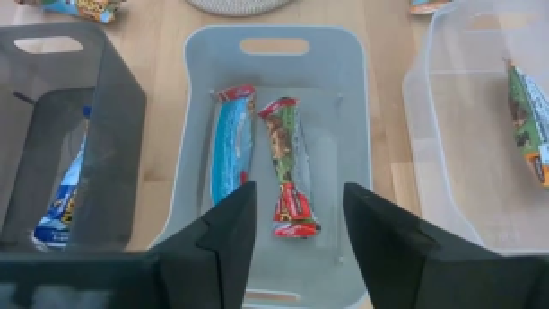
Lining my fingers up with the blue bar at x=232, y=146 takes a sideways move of 0.05 m left.
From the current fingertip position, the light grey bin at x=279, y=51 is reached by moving 0.01 m left, 0.05 m up and 0.19 m forward.
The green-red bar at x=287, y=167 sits 0.23 m from the camera.
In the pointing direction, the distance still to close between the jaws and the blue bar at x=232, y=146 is 0.13 m.
